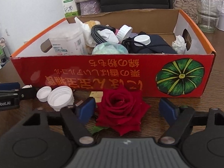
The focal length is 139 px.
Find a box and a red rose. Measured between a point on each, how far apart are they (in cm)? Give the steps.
Box: at (109, 74), depth: about 16.9 cm
Red rose: at (122, 111), depth: about 13.6 cm
Gap across the image: about 4.0 cm
Depth gap = 16.9 - 13.6 = 3.3 cm
Total distance = sqrt(gap across the image^2 + depth gap^2) = sqrt(4.0^2 + 3.3^2) = 5.2 cm
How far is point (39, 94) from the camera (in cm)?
19.6
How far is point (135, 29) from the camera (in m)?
0.363
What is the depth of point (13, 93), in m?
0.143
